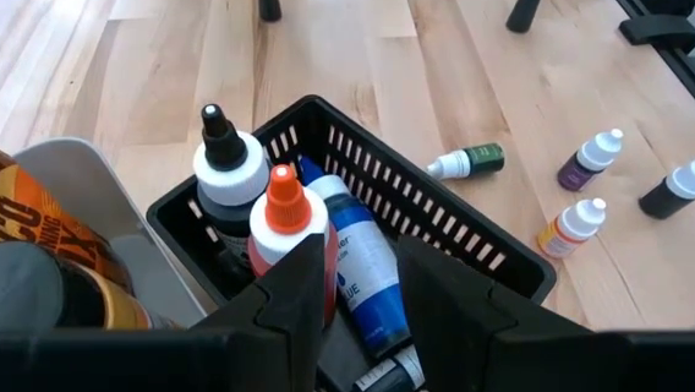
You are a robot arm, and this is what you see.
- the white cap at (600,150) forward offset from the gripper tips along the approach axis (cm): 12
- the small white-capped bottle at (575,224) left-right relation to gripper: right
- distance, fingertips to the basket at (417,208) (cm): 11
- forward fingertip travel left to the small white-capped bottle at (575,224) (cm): 9
- the white cap at (600,150) horizontal side vs hand: right
